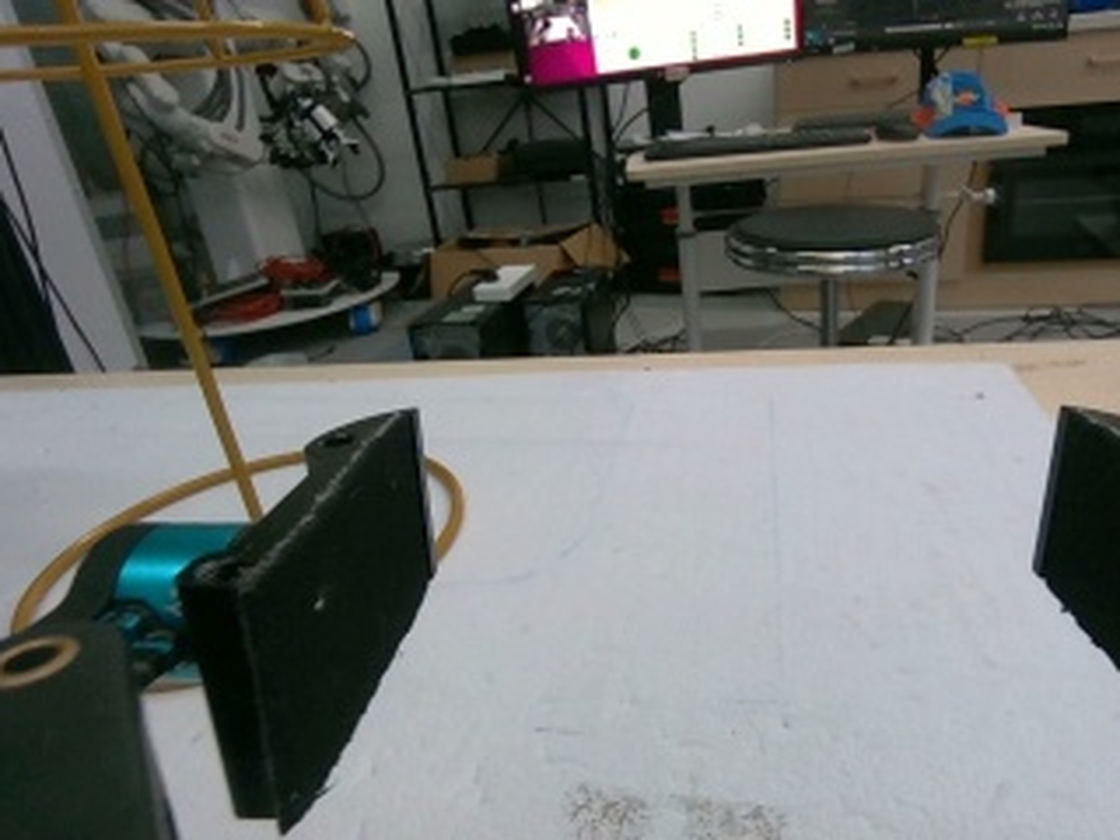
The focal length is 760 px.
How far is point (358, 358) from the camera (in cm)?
257.3
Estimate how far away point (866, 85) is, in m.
2.310
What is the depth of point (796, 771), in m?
0.181
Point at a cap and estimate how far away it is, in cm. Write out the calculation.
Position in the image: (960, 110)
Endpoints: (925, 103), (999, 103)
Span in pixels = 999 − 925 = 74 px
True span ≈ 13.4 cm
Distance from the camera = focal length × true span ÷ span in pixels = 760 × 13.4 ÷ 74 = 137.6 cm
